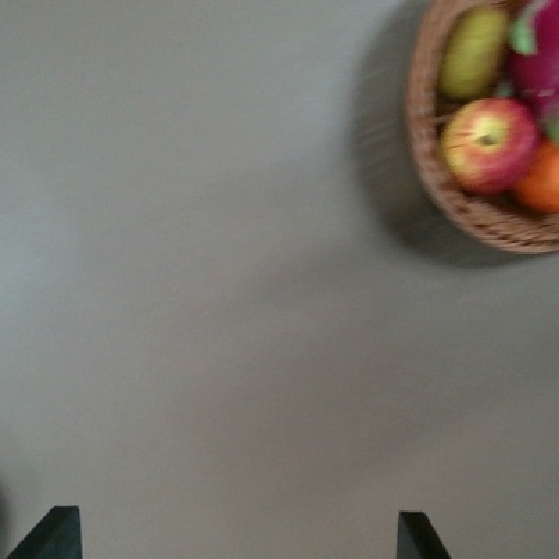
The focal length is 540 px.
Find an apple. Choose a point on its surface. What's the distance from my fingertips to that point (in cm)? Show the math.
Where the fingertips would meet: pixel (239, 542), depth ≈ 16.4 cm
Apple: pixel (493, 138), depth ≈ 40.8 cm
Ahead = object depth - fingertip depth = 40.8 - 16.4 = 24.4 cm
Right of the fingertips ≈ 17.8 cm
Down from the fingertips ≈ -21.6 cm
Straight-line distance = √(ahead² + right² + down²) = √(24.4² + 17.8² + (-21.6)²) = 37.1 cm
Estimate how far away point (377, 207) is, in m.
0.479
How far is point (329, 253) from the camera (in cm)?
47.9
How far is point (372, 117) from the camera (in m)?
0.462
